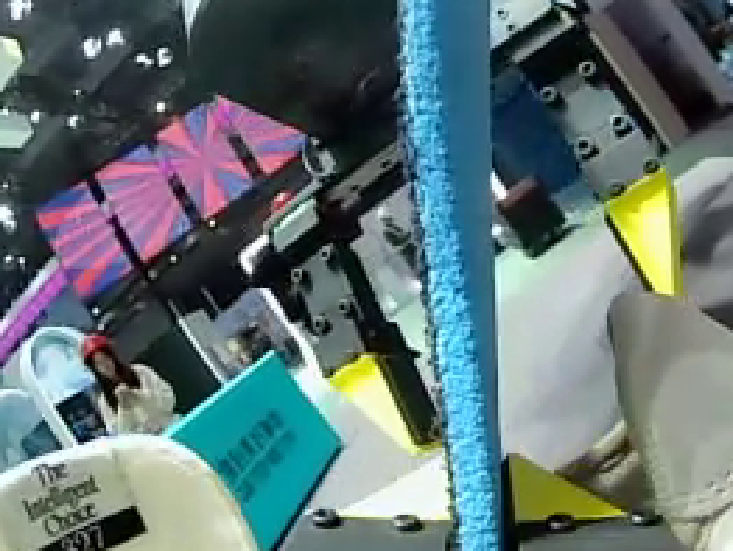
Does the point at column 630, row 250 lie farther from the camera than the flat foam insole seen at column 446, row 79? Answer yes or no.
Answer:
yes
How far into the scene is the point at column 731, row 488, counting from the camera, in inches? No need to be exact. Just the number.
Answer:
3
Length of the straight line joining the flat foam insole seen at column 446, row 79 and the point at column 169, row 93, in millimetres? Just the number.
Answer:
7563
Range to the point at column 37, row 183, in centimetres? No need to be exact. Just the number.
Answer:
661
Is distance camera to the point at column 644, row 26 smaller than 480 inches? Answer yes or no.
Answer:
yes
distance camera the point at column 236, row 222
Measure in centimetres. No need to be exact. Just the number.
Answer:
718
